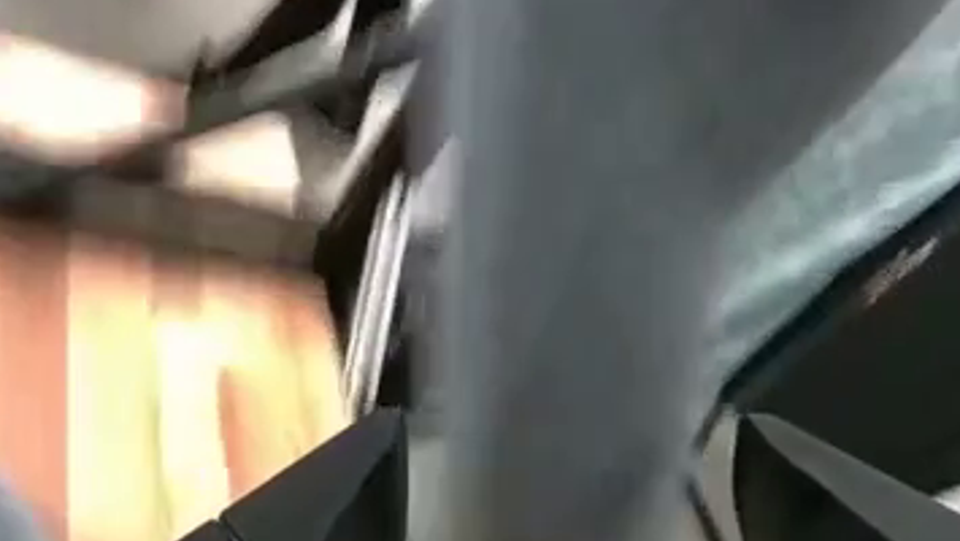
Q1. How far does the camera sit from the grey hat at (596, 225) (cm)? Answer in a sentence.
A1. The distance from the camera to the grey hat at (596, 225) is 9.6cm.

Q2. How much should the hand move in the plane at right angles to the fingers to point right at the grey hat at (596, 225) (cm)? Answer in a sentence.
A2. The horizontal and vertical correction to target the grey hat at (596, 225) is 0.1cm right and 3.2cm up.

